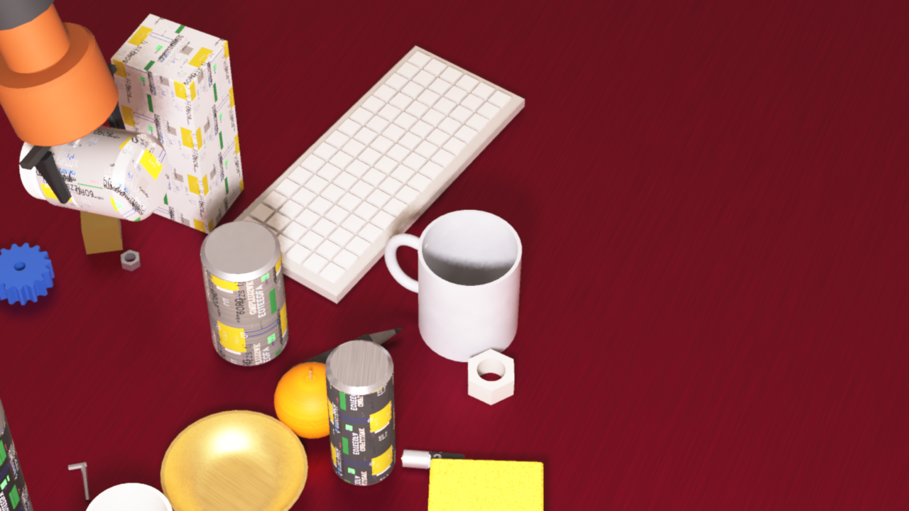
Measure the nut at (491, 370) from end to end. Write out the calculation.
Real size ≈ 4.9 cm
Opposite edges: (491, 349), (491, 404)
Size in pixels = 404 - 349 = 55 px
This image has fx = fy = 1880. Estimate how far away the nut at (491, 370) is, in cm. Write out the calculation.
Distance from the camera = focal length · real size / size in pixels = 1880 · 4.9 / 55 = 167.5 cm
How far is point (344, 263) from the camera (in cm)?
167.6
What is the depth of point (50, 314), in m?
1.657
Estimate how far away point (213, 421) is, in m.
1.551
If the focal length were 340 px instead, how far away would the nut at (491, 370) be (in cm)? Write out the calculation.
Distance from the camera = focal length · real size / size in pixels = 340 · 4.9 / 55 = 30.3 cm
